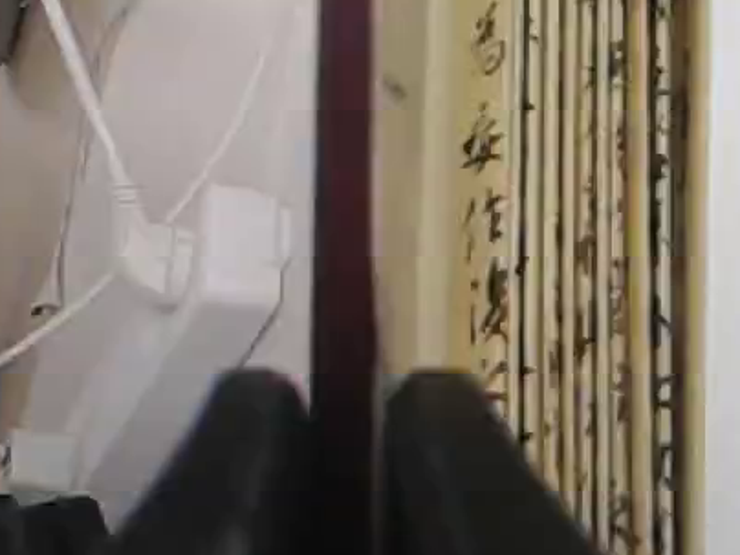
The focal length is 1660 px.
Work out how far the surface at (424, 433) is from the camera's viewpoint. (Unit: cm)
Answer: 10.7 centimetres.
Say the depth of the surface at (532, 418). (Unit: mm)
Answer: 185 millimetres.
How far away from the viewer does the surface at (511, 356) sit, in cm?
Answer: 18.0 centimetres.
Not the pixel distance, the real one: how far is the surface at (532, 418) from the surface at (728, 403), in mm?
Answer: 181 millimetres.
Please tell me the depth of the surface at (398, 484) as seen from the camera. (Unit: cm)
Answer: 10.6 centimetres.
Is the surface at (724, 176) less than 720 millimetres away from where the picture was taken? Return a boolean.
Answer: True
